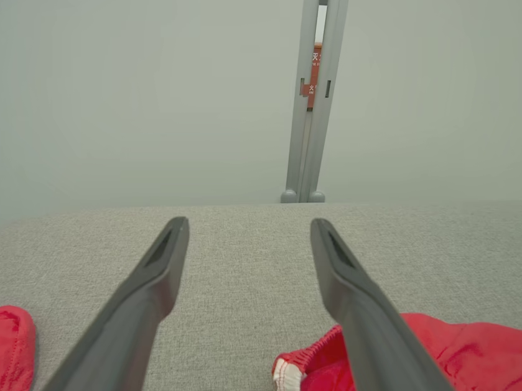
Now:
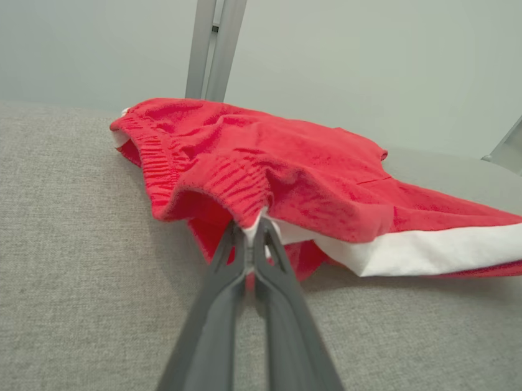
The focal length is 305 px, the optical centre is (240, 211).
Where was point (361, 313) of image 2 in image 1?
hidden
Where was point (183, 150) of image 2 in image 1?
hidden
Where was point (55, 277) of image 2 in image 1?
[268, 319]
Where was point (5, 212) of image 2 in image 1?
[227, 282]
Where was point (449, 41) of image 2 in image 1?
out of view
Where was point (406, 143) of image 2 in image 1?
[509, 187]
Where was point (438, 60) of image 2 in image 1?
out of view
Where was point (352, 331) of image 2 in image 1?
hidden
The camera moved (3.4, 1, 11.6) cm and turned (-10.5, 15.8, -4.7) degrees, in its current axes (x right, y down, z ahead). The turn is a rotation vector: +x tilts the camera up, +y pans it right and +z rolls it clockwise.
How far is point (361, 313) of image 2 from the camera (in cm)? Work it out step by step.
Same point in image 1: hidden, so can't triangulate
Depth ≈ 17.0 cm
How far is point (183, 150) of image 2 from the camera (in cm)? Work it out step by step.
Same point in image 1: hidden, so can't triangulate
Depth ≈ 19.5 cm
